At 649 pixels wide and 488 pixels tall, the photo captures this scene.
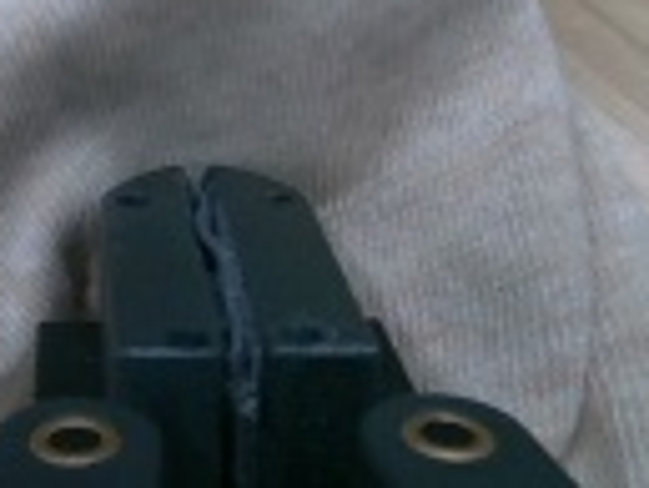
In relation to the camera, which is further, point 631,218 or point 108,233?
point 631,218

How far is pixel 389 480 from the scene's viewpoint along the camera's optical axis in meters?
0.061

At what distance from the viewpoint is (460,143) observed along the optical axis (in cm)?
9.8

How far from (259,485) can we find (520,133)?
4.3 cm

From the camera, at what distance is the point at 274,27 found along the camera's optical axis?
0.287ft

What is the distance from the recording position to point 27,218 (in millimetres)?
85

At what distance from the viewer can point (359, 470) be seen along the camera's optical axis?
0.065 metres

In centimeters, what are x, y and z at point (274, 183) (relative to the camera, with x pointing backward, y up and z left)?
(-8.9, 0.5, 0.4)

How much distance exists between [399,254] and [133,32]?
32 millimetres

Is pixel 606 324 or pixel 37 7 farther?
pixel 606 324

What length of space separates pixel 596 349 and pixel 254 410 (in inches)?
1.98

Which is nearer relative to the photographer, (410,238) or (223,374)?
(223,374)

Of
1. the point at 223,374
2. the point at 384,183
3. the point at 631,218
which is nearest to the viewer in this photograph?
the point at 223,374

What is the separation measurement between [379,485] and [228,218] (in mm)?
28

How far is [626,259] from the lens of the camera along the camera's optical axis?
124mm

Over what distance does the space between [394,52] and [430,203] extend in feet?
0.046

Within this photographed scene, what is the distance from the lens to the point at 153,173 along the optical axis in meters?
0.090

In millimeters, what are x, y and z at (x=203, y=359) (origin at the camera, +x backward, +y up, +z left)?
(-67, -7, 8)

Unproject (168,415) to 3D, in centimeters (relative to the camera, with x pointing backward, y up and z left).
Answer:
(-6.8, -1.1, 1.0)

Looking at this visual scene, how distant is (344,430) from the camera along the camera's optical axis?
0.229 feet

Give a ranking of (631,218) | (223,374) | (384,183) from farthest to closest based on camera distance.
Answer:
(631,218)
(384,183)
(223,374)

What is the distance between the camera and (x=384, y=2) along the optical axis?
0.091 metres

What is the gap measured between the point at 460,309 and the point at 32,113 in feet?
0.137
